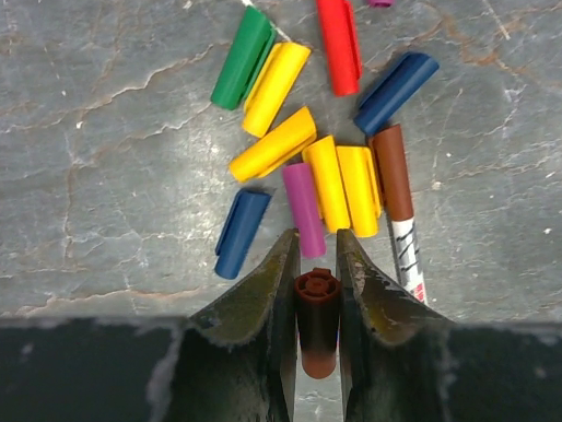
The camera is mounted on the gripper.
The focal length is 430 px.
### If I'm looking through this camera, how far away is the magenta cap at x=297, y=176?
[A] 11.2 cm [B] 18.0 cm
B

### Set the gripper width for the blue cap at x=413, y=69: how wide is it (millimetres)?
15 mm

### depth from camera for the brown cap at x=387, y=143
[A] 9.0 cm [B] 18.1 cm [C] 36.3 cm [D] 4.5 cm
B

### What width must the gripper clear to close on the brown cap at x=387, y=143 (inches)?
0.5 in

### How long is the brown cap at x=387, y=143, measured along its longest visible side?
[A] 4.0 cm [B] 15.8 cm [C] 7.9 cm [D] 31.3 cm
A

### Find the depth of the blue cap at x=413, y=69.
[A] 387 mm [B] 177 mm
B

